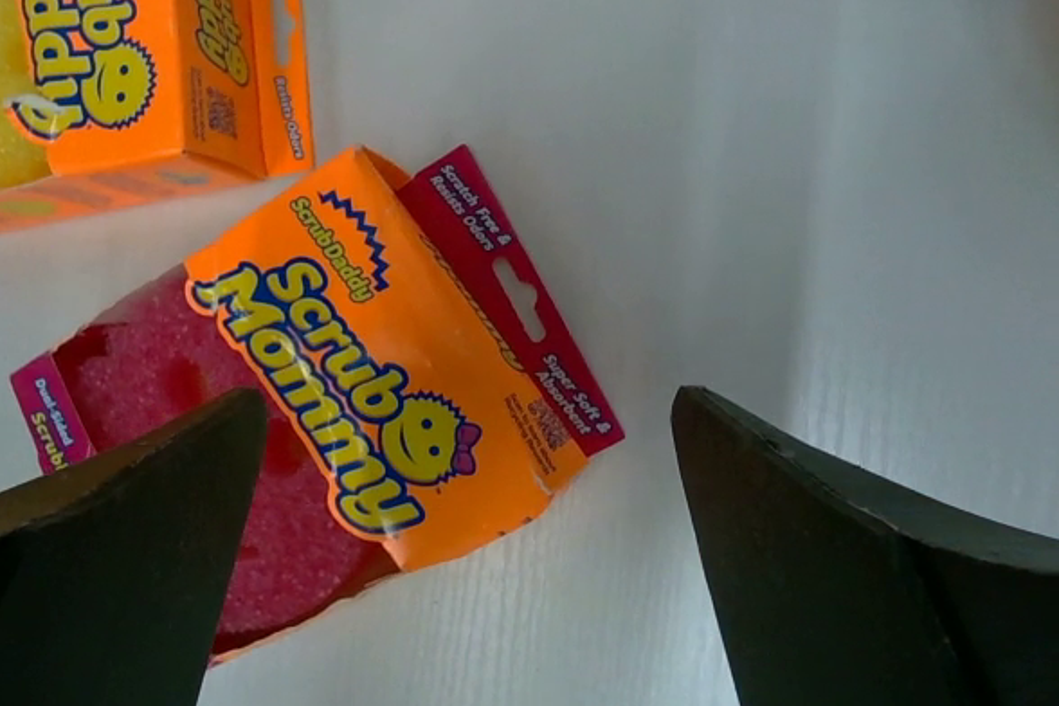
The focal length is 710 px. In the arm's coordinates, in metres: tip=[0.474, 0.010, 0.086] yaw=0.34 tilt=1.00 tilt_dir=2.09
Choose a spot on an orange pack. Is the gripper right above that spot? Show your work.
Orange pack: pixel (152, 81)
Where the gripper would land: (494, 400)
Error right in the picture ≈ -0.100 m
Error up in the picture ≈ 0.089 m
Picture right, in the arm's axes = (cos(yaw), sin(yaw)) = (cos(0.34), sin(0.34)) = (0.943, 0.333)
Picture up, in the arm's axes = (-sin(yaw), cos(yaw)) = (-0.333, 0.943)
Move = error right × picture right + error up × picture up = -0.100 × (0.943, 0.333) + 0.089 × (-0.333, 0.943) = (-0.124, 0.051) m
Goal = tip + move = (0.474, 0.010) + (-0.124, 0.051) = (0.350, 0.061) m
Distance to move = √((-0.124)² + 0.051²) = 0.134 m
Lined up (within 0.02 m)? 0.134 ≥ 0.02, so no
